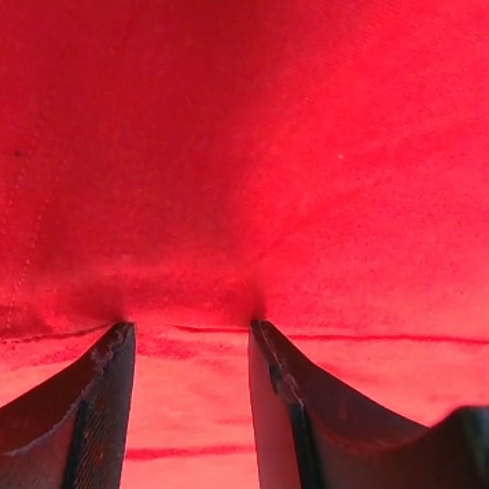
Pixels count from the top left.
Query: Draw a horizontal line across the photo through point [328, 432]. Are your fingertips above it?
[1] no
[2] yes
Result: [2] yes
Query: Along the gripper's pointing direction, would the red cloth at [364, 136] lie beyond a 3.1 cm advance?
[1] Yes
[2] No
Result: [2] No
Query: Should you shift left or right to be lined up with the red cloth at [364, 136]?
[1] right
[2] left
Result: [1] right
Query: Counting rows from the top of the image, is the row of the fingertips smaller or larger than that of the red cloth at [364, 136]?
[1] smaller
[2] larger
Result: [2] larger
